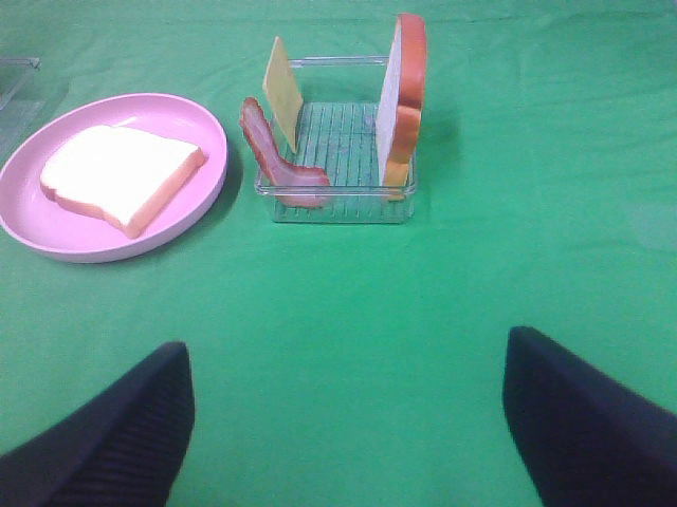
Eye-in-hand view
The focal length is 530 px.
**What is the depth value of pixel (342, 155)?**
~51.7 centimetres.

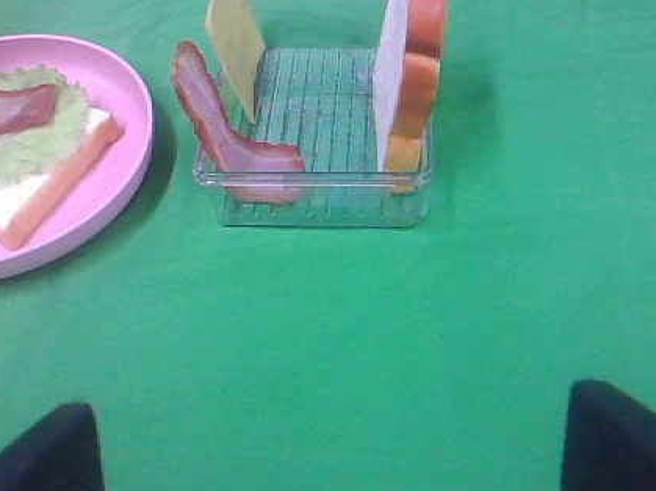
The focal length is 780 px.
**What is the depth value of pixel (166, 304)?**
~43.2 centimetres.

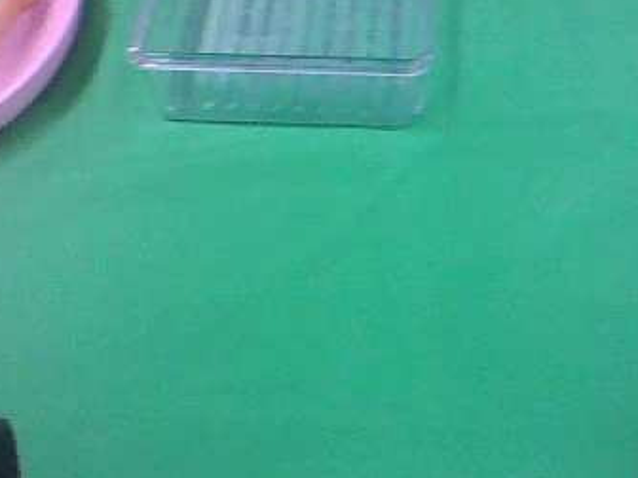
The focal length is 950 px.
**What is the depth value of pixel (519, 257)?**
~40.0 centimetres.

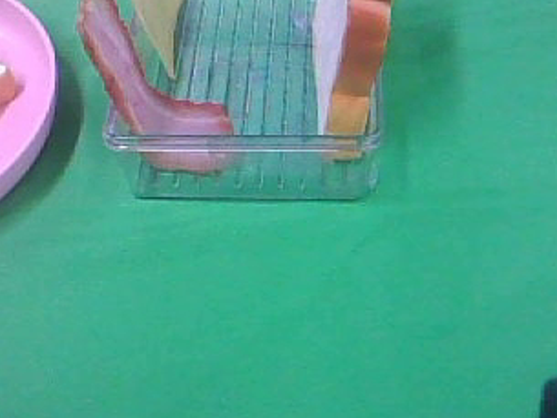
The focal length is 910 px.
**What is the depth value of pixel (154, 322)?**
~41.6 centimetres.

